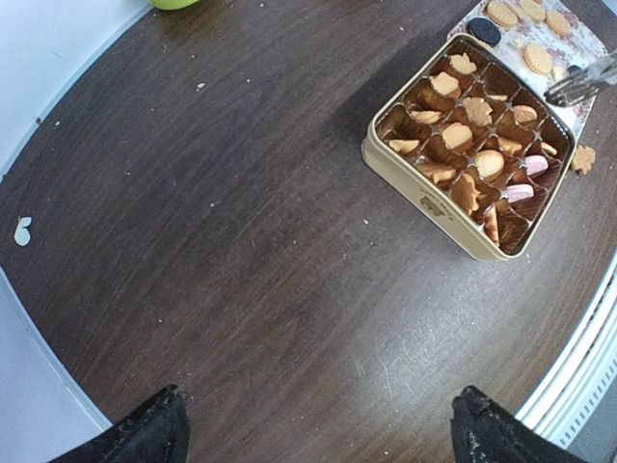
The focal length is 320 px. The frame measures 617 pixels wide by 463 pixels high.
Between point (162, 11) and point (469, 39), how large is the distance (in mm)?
393

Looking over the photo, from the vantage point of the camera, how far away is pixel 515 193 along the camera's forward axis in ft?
0.90

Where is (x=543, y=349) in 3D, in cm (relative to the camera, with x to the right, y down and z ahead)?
(26.5, 12.7, 30.3)

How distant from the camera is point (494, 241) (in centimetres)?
27.0

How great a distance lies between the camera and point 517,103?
0.29 meters

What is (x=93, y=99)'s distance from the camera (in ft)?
1.05

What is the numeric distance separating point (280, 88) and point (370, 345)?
28.3cm

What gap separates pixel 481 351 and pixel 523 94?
28.2 centimetres

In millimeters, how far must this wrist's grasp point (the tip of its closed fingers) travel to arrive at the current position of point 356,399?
232

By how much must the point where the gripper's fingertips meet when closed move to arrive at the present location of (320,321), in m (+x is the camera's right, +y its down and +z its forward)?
(0.002, 0.023, 0.210)

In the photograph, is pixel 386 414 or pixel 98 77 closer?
pixel 386 414

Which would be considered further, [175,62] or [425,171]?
[175,62]

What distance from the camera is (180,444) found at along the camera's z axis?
85mm

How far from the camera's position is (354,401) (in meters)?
0.30

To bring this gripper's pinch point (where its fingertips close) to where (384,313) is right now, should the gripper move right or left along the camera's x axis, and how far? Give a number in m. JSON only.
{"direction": "right", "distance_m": 0.064}

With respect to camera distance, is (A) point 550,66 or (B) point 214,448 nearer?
(B) point 214,448

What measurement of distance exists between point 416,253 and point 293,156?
15.6 cm

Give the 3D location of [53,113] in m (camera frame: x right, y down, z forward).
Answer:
(-0.361, -0.176, 0.319)

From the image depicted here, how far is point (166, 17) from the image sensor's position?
332mm

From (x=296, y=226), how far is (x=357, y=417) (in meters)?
0.20

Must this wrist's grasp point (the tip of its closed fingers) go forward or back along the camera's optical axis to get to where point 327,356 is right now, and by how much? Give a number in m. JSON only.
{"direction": "forward", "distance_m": 0.207}

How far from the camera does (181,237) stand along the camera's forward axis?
0.31 m

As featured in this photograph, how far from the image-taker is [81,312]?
29.8 cm

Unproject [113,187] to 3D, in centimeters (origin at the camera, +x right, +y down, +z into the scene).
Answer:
(-22.8, -6.0, 31.1)

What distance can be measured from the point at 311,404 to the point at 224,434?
0.10 metres
